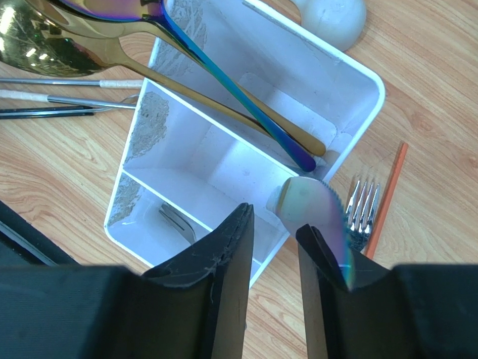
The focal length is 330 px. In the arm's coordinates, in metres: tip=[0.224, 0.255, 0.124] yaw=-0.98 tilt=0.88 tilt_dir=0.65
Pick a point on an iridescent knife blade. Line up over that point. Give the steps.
Iridescent knife blade: pixel (320, 216)
Going straight down, the gripper lands at: (287, 197)
Offset right in the image ≈ 0.018 m
Offset up in the image ≈ 0.002 m
Image right, in the arm's axes = (cos(yaw), sin(yaw)) = (cos(-0.98), sin(-0.98)) = (0.557, -0.830)
Image up, in the arm's axes = (-sin(yaw), cos(yaw)) = (0.830, 0.557)
Move = offset right × image right + offset up × image up = 0.018 × (0.557, -0.830) + 0.002 × (0.830, 0.557) = (0.012, -0.014) m
Goal = tip + move = (0.224, 0.255) + (0.012, -0.014) = (0.236, 0.241) m
Distance to move = √(0.012² + (-0.014)²) = 0.018 m
Lined up already (within 0.02 m)? 0.018 < 0.02, so yes
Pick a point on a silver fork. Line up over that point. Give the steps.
Silver fork: pixel (174, 221)
Going straight down, the gripper lands at: (287, 197)
Offset right in the image ≈ -0.092 m
Offset up in the image ≈ -0.019 m
Image right, in the arm's axes = (cos(yaw), sin(yaw)) = (cos(-0.98), sin(-0.98)) = (0.557, -0.830)
Image up, in the arm's axes = (-sin(yaw), cos(yaw)) = (0.830, 0.557)
Move = offset right × image right + offset up × image up = -0.092 × (0.557, -0.830) + (-0.019) × (0.830, 0.557) = (-0.067, 0.066) m
Goal = tip + move = (0.224, 0.255) + (-0.067, 0.066) = (0.157, 0.321) m
Distance to move = √((-0.067)² + 0.066²) = 0.094 m
Lined up already (within 0.02 m)? 0.094 ≥ 0.02, so no
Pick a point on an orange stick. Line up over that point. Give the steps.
Orange stick: pixel (386, 195)
Going straight down, the gripper lands at: (287, 197)
Offset right in the image ≈ 0.077 m
Offset up in the image ≈ 0.001 m
Image right, in the arm's axes = (cos(yaw), sin(yaw)) = (cos(-0.98), sin(-0.98)) = (0.557, -0.830)
Image up, in the arm's axes = (-sin(yaw), cos(yaw)) = (0.830, 0.557)
Move = offset right × image right + offset up × image up = 0.077 × (0.557, -0.830) + 0.001 × (0.830, 0.557) = (0.044, -0.063) m
Goal = tip + move = (0.224, 0.255) + (0.044, -0.063) = (0.268, 0.192) m
Distance to move = √(0.044² + (-0.063)²) = 0.077 m
Lined up already (within 0.02 m)? 0.077 ≥ 0.02, so no
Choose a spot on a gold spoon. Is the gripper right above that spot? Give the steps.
Gold spoon: pixel (25, 36)
Going straight down, the gripper lands at: (287, 197)
Offset right in the image ≈ -0.092 m
Offset up in the image ≈ 0.070 m
Image right, in the arm's axes = (cos(yaw), sin(yaw)) = (cos(-0.98), sin(-0.98)) = (0.557, -0.830)
Image up, in the arm's axes = (-sin(yaw), cos(yaw)) = (0.830, 0.557)
Move = offset right × image right + offset up × image up = -0.092 × (0.557, -0.830) + 0.070 × (0.830, 0.557) = (0.007, 0.115) m
Goal = tip + move = (0.224, 0.255) + (0.007, 0.115) = (0.231, 0.370) m
Distance to move = √(0.007² + 0.115²) = 0.115 m
Lined up (within 0.02 m)? 0.115 ≥ 0.02, so no
